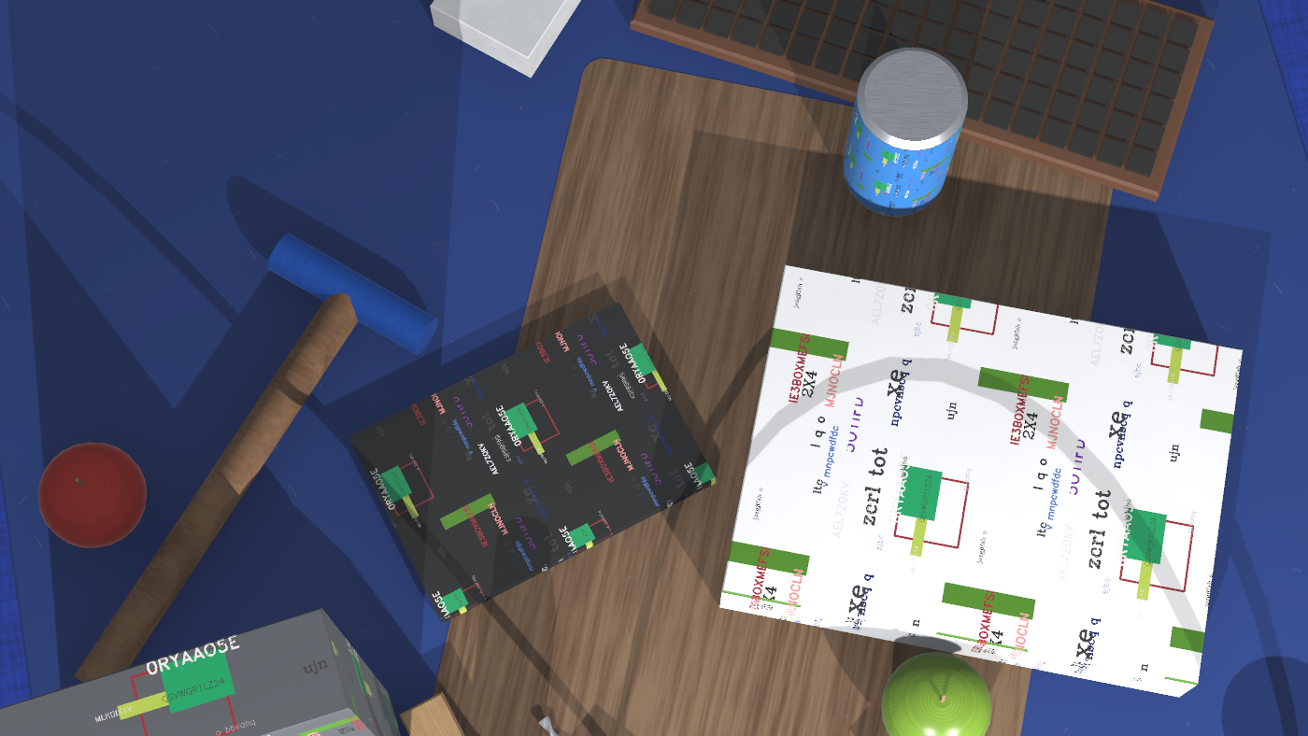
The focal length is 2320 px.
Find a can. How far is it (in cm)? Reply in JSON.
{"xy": [903, 131], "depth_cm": 137.1}
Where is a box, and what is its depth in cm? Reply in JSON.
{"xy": [985, 481], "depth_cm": 138.2}
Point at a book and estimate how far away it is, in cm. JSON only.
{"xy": [532, 461], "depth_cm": 142.9}
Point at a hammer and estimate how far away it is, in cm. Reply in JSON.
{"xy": [258, 434], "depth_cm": 142.1}
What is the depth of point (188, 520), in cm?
140.7
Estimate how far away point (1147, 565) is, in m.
1.367
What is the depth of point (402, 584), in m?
1.421
